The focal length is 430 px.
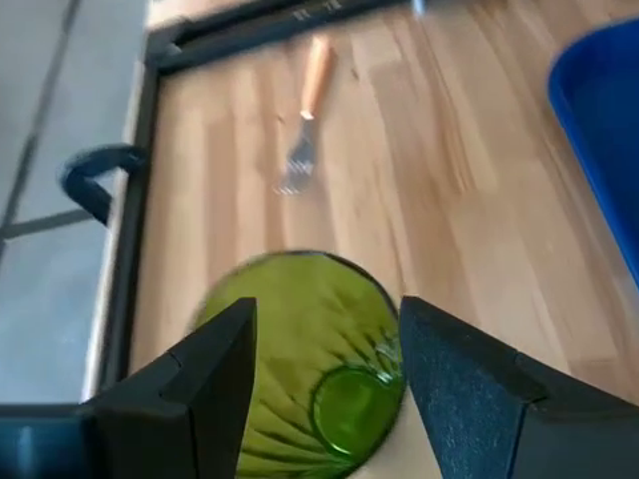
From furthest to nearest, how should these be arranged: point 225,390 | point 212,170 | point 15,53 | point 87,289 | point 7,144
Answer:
point 15,53 > point 7,144 > point 87,289 > point 212,170 > point 225,390

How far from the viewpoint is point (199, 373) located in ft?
0.21

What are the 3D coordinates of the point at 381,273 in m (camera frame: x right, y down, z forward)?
(0.047, 0.026, 0.338)

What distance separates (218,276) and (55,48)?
9.397 ft

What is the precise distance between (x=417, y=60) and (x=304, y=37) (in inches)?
5.59

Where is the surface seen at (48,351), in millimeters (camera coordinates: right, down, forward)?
(-932, 387, 1417)

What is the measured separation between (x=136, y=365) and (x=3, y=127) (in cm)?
255.1

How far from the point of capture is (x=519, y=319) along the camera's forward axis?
0.30m

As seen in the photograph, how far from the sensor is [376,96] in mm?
428

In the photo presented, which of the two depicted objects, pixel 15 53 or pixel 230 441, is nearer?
pixel 230 441

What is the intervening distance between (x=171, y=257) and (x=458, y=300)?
0.25 meters

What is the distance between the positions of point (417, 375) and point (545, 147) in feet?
1.06

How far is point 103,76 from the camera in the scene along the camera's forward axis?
7.260ft

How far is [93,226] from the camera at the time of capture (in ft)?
5.41

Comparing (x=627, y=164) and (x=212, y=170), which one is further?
(x=212, y=170)

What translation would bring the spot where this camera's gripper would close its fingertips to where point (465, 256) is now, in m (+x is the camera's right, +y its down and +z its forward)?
(0.105, -0.007, 0.219)

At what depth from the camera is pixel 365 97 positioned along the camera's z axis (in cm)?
43.1

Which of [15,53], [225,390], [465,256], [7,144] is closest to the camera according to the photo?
[225,390]

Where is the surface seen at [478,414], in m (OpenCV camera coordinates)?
(0.026, 0.029, 0.072)

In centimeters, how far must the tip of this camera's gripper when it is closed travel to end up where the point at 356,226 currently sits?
25.7

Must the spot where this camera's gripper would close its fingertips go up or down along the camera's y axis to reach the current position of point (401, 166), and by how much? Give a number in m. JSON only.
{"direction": "up", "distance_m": 0.083}

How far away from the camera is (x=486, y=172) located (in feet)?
1.18

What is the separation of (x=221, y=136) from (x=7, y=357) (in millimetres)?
1511

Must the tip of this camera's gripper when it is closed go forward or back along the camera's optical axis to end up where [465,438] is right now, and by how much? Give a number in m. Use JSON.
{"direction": "back", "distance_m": 0.034}

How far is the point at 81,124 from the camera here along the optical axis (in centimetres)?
205.7

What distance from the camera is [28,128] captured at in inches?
84.97
